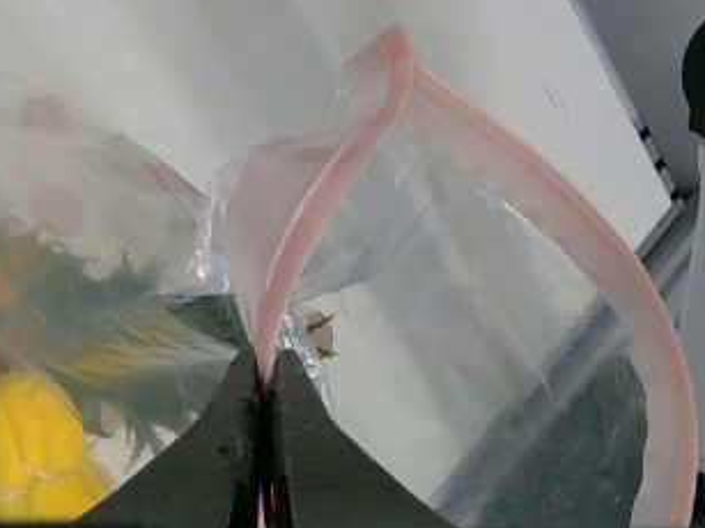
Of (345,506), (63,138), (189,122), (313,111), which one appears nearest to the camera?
(345,506)

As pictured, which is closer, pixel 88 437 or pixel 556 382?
pixel 88 437

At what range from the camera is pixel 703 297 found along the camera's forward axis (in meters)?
0.427

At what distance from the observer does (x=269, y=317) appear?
133 mm

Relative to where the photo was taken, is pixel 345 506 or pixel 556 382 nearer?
pixel 345 506

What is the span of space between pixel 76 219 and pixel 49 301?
57 millimetres

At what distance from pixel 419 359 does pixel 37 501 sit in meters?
0.316

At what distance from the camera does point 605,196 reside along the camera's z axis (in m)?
0.686

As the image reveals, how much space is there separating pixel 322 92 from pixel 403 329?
0.490ft

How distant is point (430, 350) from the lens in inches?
22.22

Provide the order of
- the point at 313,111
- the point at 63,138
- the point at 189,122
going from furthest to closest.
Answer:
the point at 313,111, the point at 189,122, the point at 63,138

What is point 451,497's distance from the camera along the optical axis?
0.563 metres

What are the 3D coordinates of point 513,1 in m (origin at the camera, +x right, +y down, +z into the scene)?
(0.111, -0.186, 0.644)

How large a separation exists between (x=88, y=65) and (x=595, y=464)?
425 millimetres

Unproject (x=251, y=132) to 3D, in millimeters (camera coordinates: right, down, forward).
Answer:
(-57, -74, 498)

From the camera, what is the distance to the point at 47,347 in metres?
0.320

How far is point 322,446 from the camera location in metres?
0.103

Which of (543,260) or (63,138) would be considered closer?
(63,138)

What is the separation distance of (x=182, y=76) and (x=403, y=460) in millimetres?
257

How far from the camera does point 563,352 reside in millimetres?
640

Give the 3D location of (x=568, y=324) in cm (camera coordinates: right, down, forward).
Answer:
(14.9, 4.1, 64.7)

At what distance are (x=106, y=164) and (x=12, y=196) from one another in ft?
0.183

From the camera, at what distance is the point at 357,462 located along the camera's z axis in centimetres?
9.8
